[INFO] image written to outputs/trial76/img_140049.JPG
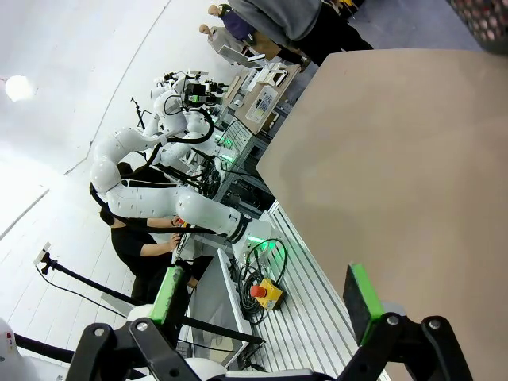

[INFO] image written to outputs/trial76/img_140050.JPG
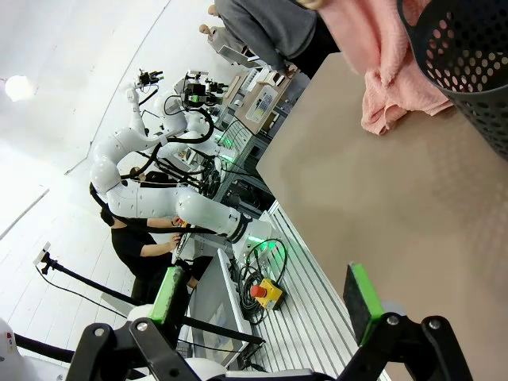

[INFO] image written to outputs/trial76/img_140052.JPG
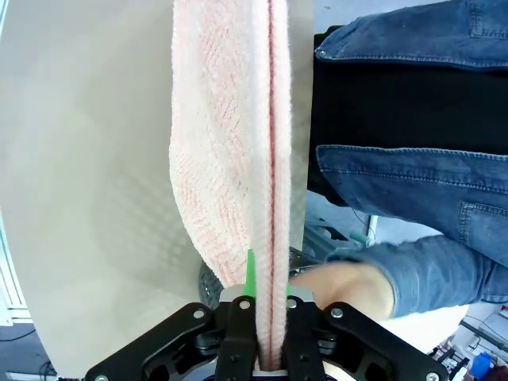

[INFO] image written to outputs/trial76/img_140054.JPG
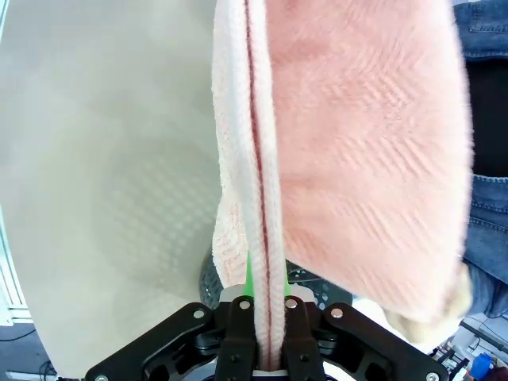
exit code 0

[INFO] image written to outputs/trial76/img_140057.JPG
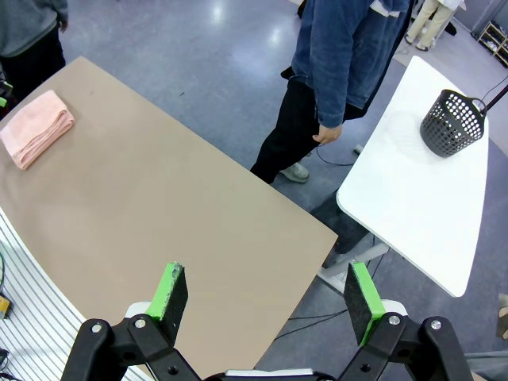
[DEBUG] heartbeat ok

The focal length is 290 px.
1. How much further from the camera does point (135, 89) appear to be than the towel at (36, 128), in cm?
roughly 125.8 centimeters
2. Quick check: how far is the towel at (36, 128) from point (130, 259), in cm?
roughly 58.7 centimeters
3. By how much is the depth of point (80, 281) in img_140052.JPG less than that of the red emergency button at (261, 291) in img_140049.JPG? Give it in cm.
43.0 centimeters
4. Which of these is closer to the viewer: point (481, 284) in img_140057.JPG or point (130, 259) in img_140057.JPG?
point (130, 259) in img_140057.JPG
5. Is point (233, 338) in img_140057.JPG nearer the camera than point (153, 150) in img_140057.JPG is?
yes
